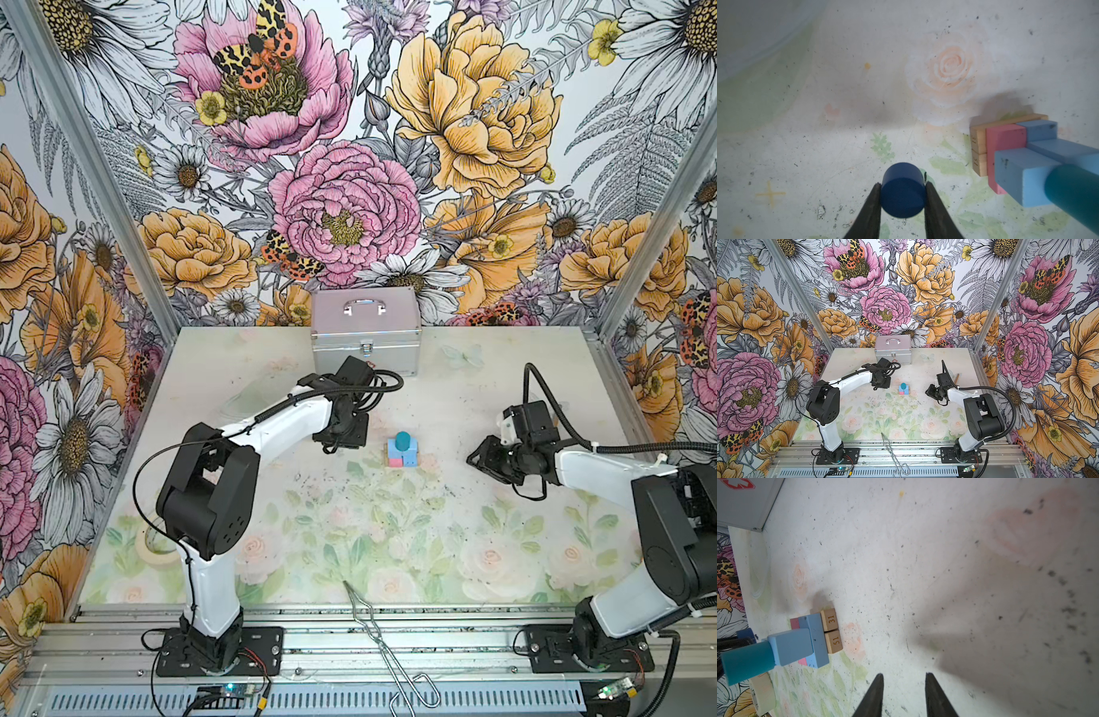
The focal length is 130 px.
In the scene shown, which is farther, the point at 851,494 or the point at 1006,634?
the point at 851,494

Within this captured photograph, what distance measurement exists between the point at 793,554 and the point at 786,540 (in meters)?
0.033

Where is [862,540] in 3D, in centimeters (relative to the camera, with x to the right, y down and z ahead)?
(-4.1, -5.9, 13.2)

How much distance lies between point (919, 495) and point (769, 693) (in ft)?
2.038

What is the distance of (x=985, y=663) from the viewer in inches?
3.41

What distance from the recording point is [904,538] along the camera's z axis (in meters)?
0.107

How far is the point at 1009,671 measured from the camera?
0.080 metres

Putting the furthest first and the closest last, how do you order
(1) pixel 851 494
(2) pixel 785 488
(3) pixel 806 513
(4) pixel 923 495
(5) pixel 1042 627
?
(2) pixel 785 488 → (3) pixel 806 513 → (1) pixel 851 494 → (4) pixel 923 495 → (5) pixel 1042 627

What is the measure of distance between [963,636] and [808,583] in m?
0.224

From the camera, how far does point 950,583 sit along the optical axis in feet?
0.302

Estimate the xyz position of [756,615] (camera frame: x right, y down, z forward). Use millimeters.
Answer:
(-459, 30, 417)

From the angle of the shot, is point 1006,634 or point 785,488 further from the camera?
point 785,488

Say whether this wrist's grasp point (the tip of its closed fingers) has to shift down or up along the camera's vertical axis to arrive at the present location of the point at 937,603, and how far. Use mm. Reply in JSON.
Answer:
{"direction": "up", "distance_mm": 51}

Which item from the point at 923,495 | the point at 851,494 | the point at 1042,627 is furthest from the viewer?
the point at 851,494

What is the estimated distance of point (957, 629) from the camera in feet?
0.308

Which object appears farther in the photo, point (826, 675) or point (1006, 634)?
point (826, 675)

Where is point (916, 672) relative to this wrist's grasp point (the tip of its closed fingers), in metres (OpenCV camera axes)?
(0.012, 0.005, 0.023)

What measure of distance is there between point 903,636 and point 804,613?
19.8 centimetres

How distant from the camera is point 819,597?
0.191m

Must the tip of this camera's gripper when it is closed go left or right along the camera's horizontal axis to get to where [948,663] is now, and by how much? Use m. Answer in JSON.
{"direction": "right", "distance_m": 0.034}

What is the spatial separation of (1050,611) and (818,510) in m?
0.235

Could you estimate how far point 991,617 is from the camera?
82 millimetres

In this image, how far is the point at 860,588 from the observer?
14.3 cm

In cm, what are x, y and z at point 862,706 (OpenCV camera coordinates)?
(-2.0, 4.6, 6.5)

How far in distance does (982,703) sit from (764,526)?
44.9 cm

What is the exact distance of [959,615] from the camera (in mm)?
92

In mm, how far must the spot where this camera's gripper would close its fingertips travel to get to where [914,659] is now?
25
